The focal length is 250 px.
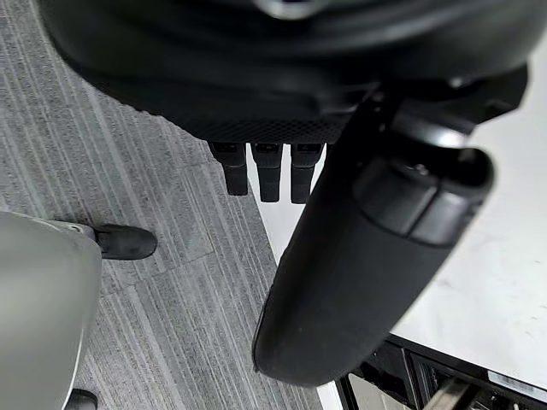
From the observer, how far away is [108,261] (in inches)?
20.93

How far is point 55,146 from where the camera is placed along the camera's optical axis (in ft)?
1.61

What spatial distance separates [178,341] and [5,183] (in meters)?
0.45

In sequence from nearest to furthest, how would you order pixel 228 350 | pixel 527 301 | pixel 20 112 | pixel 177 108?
pixel 177 108
pixel 527 301
pixel 20 112
pixel 228 350

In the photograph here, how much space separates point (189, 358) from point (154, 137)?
1.697 feet

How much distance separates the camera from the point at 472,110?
1.83 inches

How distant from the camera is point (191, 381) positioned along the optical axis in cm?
60.0

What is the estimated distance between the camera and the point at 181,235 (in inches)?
23.75

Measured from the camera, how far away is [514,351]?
0.978 ft

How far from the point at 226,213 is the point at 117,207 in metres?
0.24

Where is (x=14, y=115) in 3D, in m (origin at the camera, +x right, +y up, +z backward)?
(-0.501, 0.188, -0.461)

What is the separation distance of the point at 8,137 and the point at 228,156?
23.36 inches

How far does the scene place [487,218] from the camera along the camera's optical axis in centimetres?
27.8

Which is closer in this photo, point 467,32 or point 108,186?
point 467,32

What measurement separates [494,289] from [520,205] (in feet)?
0.35

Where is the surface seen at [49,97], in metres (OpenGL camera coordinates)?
(-0.456, 0.231, -0.488)

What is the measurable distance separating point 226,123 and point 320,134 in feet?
0.10

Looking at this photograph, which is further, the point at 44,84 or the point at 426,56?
the point at 44,84

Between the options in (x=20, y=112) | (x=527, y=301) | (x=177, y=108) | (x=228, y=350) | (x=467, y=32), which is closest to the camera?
(x=467, y=32)

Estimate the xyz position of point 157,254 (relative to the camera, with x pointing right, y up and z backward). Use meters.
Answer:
(-0.289, -0.083, -0.577)

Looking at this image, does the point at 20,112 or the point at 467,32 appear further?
the point at 20,112

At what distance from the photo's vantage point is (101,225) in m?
0.52

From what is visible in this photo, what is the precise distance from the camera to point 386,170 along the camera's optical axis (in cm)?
4.2
